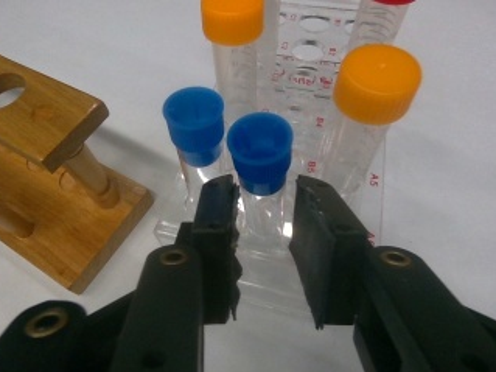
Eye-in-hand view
Q: Please give distance of the blue cap at pixel [260, 136] from the orange cap at pixel [378, 78]. (in cm) Round it.
A: 4 centimeters
Q: What is the maximum extent of the blue cap at pixel [260, 136] in cm? Round it.
A: 2 centimeters
Q: Not the length, the width: how wide is the orange cap at pixel [378, 78] in cm? Round it.
A: 2 centimeters
